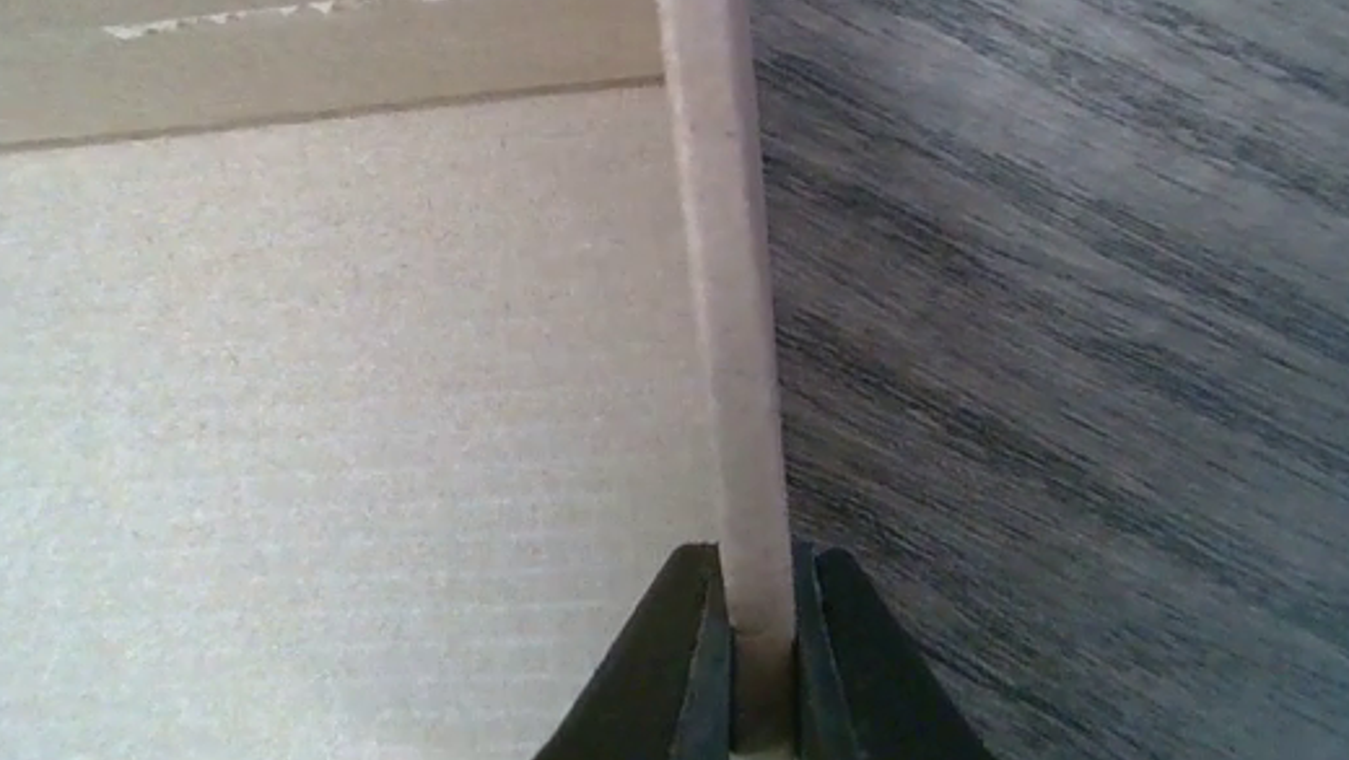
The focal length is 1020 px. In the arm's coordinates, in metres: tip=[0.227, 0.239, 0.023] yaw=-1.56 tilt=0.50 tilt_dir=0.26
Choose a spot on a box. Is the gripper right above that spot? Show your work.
Box: at (348, 322)
Going straight down, the gripper lands at: (761, 609)
Error right in the image ≈ -0.048 m
Error up in the image ≈ 0.027 m
Image right, in the arm's axes = (cos(yaw), sin(yaw)) = (cos(-1.56), sin(-1.56)) = (0.011, -1.000)
Image up, in the arm's axes = (-sin(yaw), cos(yaw)) = (1.000, 0.011)
Move = error right · image right + error up · image up = -0.048 · (0.011, -1.000) + 0.027 · (1.000, 0.011) = (0.026, 0.048) m
Target = tip + move = (0.227, 0.239) + (0.026, 0.048) = (0.253, 0.287) m
Distance to move = √(0.026² + 0.048²) = 0.055 m
Lined up (within 0.02 m)? 0.055 ≥ 0.02, so no
